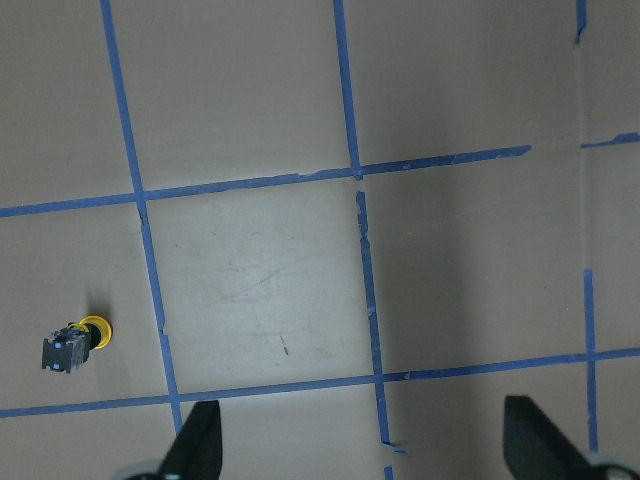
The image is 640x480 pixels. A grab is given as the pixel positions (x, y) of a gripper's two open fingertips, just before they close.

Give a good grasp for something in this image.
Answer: [[68, 377], [87, 311]]

